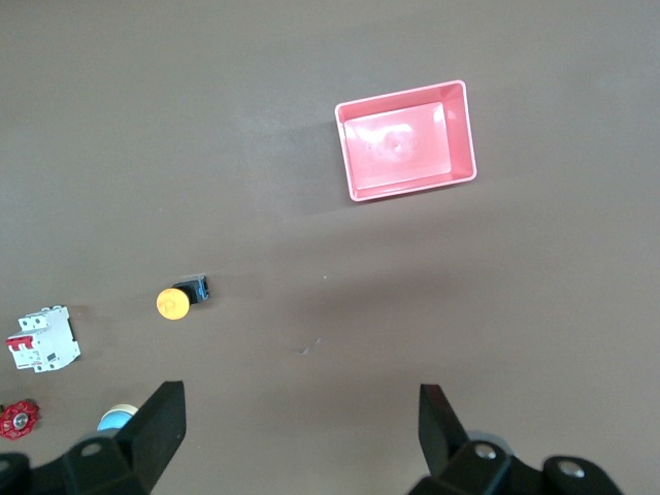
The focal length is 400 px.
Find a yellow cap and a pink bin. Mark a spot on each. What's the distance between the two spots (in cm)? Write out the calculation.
Yellow cap: at (172, 303), depth: about 47.1 cm
Pink bin: at (406, 139), depth: about 50.7 cm
Offset across the image: about 34.9 cm
Depth offset = 50.7 - 47.1 = 3.6 cm
Total distance = sqrt(offset across the image^2 + depth offset^2) = sqrt(34.9^2 + 3.6^2) = 35.1 cm
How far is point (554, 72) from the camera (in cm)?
49.1
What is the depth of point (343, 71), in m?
0.50
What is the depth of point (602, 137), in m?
0.50
